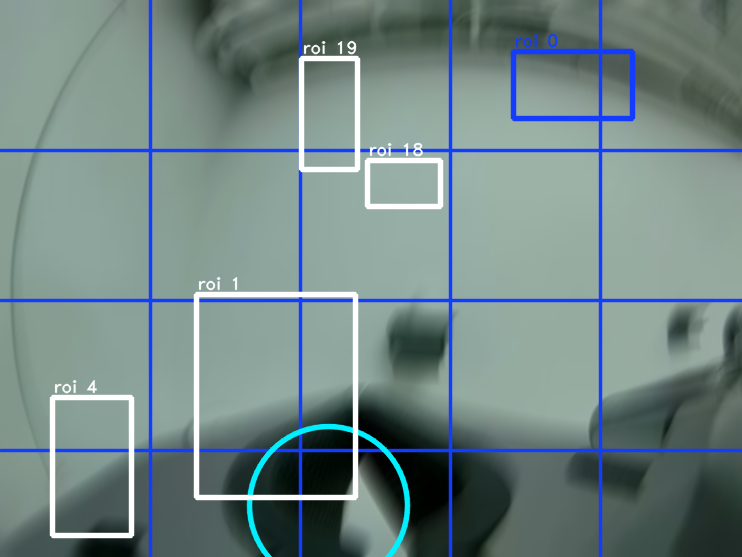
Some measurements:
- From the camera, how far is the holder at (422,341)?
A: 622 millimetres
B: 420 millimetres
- A
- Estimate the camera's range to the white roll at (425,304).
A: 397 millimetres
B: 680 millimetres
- B
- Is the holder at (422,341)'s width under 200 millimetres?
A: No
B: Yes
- B
